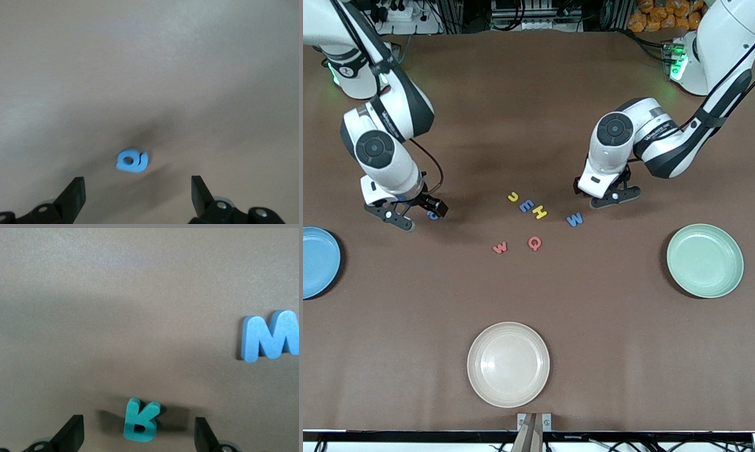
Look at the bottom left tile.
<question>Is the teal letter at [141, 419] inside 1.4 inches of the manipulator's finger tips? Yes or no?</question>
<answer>Yes</answer>
